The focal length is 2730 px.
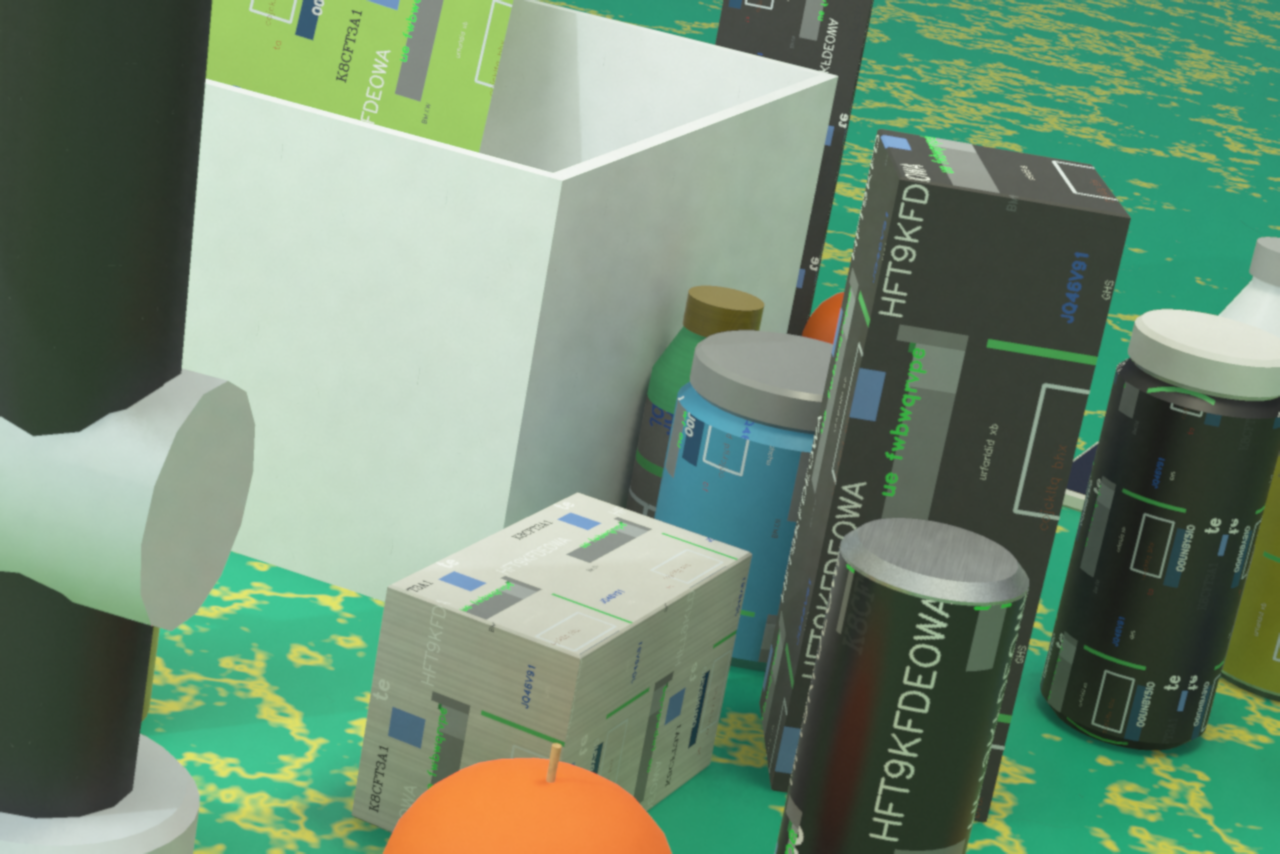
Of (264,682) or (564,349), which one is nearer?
(264,682)

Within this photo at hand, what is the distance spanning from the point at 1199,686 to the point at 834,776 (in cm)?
26.9

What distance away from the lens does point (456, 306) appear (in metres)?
0.956

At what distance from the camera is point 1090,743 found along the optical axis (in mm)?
986

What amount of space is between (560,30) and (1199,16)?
1676 millimetres

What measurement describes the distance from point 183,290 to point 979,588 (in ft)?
0.739

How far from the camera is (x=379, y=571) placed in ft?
3.260

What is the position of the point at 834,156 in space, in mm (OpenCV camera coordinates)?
(92, -128, 1292)

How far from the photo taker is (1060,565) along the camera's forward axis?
1.159m

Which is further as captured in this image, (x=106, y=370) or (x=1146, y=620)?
(x=1146, y=620)

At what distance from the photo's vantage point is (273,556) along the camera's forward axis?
3.312 ft

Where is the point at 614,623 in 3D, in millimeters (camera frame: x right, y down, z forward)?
(-8, 58, 812)

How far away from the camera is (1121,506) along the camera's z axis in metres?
0.963

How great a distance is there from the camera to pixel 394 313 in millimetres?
966

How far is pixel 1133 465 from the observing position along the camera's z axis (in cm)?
95.7

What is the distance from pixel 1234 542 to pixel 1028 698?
0.340 ft

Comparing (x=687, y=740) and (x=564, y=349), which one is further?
(x=564, y=349)
